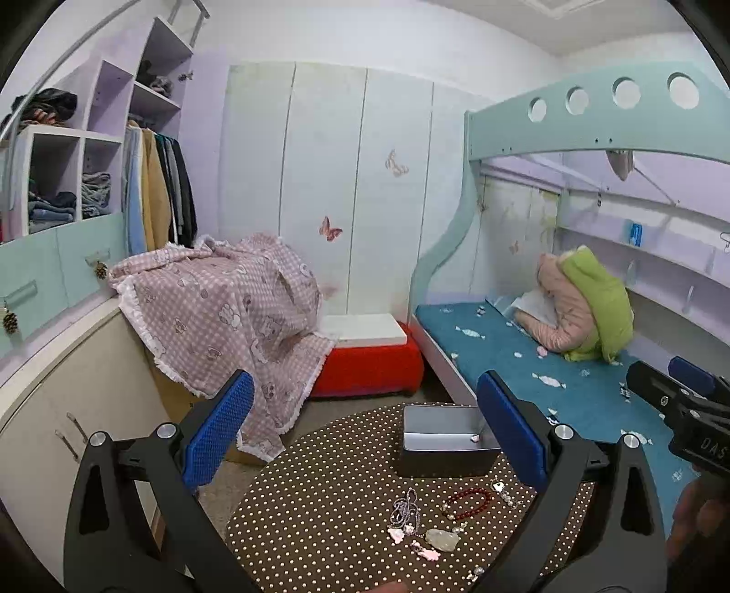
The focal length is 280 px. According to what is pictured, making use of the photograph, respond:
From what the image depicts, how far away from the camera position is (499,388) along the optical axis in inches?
3.61

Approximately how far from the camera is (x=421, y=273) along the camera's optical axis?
1.637 metres

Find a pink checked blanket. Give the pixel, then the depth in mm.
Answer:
(224, 310), 740 mm

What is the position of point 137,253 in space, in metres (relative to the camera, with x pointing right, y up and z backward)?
(-0.844, 0.146, -0.771)

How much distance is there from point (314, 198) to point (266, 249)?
1.346 ft

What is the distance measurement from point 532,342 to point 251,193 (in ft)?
5.563

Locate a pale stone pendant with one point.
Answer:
[443,538]

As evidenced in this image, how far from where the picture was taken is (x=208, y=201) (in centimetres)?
123.6

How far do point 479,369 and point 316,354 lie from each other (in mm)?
747

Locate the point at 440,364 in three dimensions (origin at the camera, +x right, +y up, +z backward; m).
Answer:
(0.357, -0.335, -1.266)

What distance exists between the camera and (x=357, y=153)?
53.72 inches

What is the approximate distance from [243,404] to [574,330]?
4.762 ft

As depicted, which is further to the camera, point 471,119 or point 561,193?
point 561,193

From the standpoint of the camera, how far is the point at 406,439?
405mm

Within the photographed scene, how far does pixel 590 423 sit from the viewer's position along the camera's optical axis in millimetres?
691

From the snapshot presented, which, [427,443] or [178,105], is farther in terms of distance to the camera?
[178,105]

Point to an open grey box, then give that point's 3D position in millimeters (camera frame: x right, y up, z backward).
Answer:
(445,440), at (132, -244, -405)

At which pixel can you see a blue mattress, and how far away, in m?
(548, 365), 1.087 m

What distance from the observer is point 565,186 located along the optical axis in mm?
1583

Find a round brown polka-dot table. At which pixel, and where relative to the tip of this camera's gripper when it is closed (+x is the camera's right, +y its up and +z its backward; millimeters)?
(320, 502), offset (-60, -241, -160)

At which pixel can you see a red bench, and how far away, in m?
[370, 370], 1.393 m

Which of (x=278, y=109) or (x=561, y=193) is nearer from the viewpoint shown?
(x=278, y=109)

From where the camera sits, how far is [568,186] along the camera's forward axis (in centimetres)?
157.5
